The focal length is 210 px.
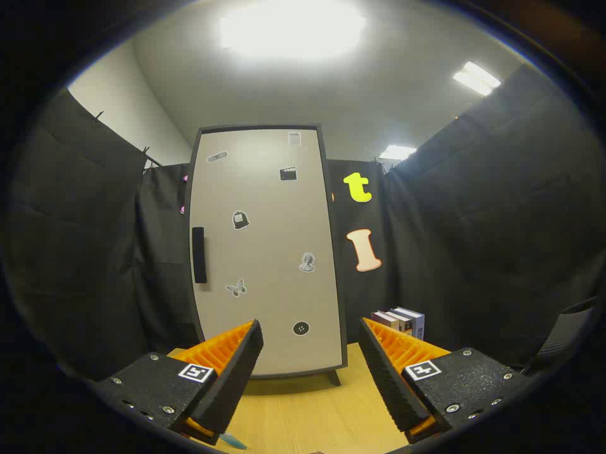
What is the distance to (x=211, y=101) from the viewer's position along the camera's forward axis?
5.334ft

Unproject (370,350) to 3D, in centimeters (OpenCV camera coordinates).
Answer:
(4.3, 9.2, 10.7)

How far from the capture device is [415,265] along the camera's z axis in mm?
993

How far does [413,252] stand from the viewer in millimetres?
1031

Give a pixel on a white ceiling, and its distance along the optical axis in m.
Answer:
[408, 108], 1.851 m

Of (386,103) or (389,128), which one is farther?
(389,128)

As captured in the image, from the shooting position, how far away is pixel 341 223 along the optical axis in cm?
149.5

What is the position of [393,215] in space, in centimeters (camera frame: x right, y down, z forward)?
(59.5, -8.8, 127.0)

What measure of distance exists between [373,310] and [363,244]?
21.22 inches

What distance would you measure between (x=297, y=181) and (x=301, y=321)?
37.5 cm

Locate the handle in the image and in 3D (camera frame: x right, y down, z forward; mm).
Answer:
[199,254], at (-225, 66, 404)

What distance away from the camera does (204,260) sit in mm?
404

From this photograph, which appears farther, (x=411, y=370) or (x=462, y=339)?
(x=462, y=339)

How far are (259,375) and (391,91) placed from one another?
2.68 metres

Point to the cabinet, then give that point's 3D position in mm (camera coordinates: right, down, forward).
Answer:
(267, 253), at (-77, 65, 443)

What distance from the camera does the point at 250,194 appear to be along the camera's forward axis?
466mm

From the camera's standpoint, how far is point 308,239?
1.517 ft

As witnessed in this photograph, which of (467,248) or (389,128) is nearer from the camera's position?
(467,248)

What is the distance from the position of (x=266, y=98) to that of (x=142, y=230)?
5.998 feet

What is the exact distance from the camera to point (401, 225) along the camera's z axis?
1.17 metres

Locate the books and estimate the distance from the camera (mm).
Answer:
(402,321), 473 mm

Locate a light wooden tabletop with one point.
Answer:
(314, 417)
